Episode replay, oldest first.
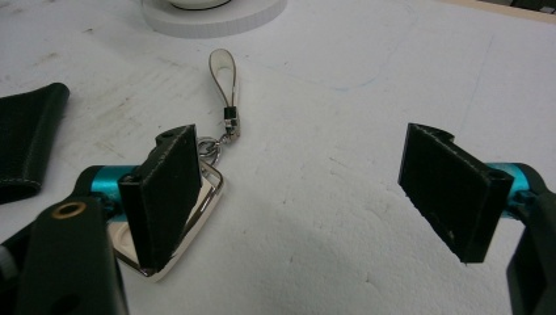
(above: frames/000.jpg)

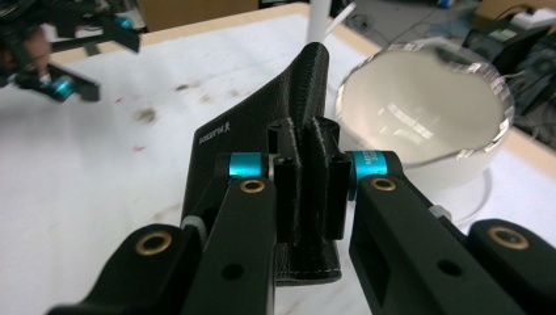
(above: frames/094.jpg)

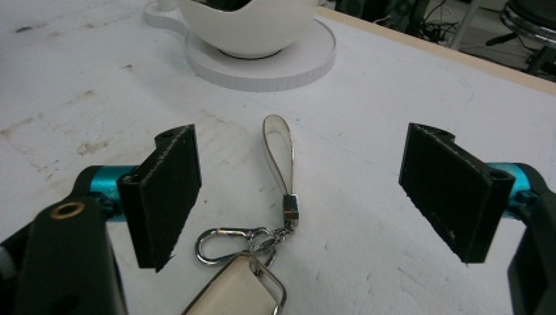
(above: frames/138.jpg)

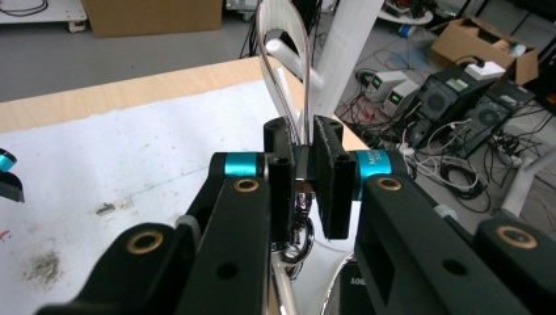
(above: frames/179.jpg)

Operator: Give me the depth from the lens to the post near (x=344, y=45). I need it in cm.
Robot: 14.9 centimetres
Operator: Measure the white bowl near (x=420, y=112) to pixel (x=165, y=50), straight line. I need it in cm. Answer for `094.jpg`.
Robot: 38.4 centimetres
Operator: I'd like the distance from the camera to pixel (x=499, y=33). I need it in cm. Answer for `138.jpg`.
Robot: 180.0 centimetres
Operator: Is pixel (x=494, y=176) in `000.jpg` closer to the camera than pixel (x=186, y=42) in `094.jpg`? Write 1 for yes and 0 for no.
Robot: 1
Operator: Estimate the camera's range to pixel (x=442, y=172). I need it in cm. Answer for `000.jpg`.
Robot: 8.7 centimetres
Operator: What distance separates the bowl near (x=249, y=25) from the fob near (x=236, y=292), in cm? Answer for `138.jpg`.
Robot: 19.7 centimetres
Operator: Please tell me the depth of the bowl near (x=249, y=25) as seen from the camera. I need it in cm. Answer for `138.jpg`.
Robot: 23.2 centimetres
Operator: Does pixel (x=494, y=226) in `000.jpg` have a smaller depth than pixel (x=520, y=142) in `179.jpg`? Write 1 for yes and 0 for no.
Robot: 1
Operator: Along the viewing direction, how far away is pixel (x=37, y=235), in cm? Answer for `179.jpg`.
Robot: 25.6 centimetres
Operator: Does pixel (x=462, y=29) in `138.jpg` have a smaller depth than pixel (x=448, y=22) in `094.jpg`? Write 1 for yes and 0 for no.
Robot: 1
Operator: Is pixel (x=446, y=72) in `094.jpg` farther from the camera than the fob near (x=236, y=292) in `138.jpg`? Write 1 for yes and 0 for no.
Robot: 1
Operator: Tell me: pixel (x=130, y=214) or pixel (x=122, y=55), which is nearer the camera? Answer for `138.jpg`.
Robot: Pixel (x=130, y=214)
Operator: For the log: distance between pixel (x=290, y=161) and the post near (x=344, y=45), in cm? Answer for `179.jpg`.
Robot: 9.0 centimetres
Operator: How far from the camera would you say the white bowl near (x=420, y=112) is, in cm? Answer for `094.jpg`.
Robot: 25.3 centimetres
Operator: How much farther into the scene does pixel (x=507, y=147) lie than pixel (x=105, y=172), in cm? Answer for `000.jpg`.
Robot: 9.6 centimetres
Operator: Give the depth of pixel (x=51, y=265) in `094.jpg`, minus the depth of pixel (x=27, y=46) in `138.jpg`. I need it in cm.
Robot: -9.6 centimetres
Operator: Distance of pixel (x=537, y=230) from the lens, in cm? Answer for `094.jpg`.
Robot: 25.6 centimetres
